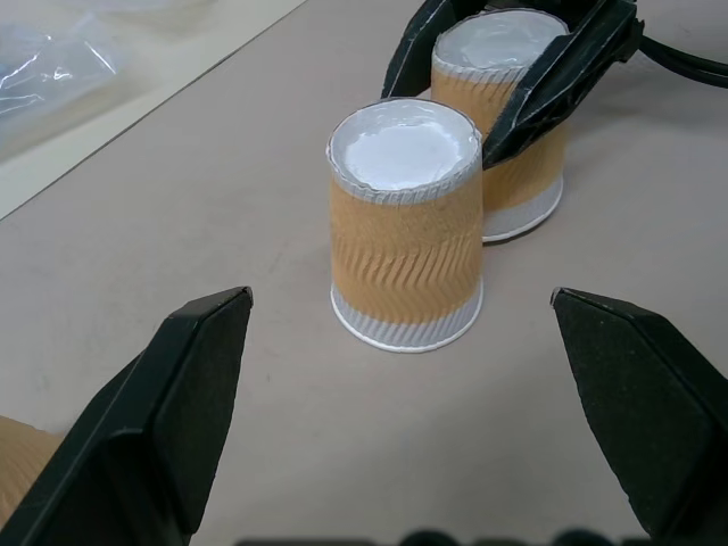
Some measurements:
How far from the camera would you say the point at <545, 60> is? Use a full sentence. The camera's distance to the point at <545, 60> comes out to 16.2 centimetres.
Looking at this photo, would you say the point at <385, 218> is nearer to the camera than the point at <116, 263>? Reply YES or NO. YES.
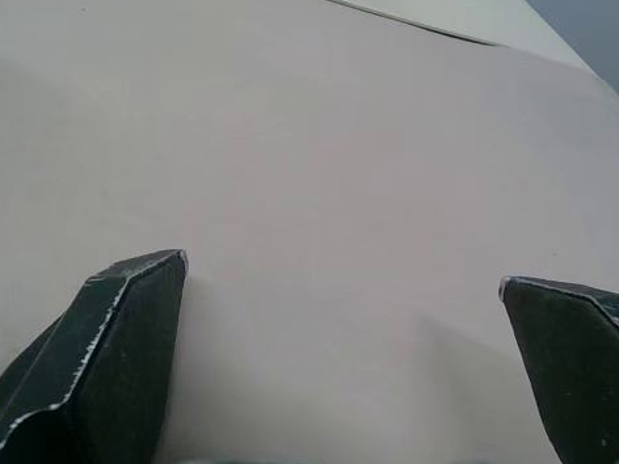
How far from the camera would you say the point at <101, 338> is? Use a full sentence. The camera's distance to the point at <101, 338> comes out to 6.2 centimetres.
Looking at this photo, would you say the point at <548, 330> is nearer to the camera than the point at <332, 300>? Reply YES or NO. YES.
